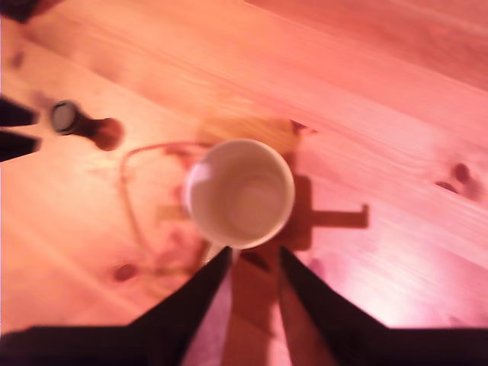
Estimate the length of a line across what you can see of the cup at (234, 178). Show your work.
Actual size ≈ 8.2 cm
Endpoints: (221, 143), (259, 244)
Apparent size = √((259 - 221)² + (244 - 143)²) = 108 px
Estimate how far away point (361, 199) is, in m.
0.314
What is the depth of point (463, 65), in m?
0.312
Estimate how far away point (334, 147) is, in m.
0.326
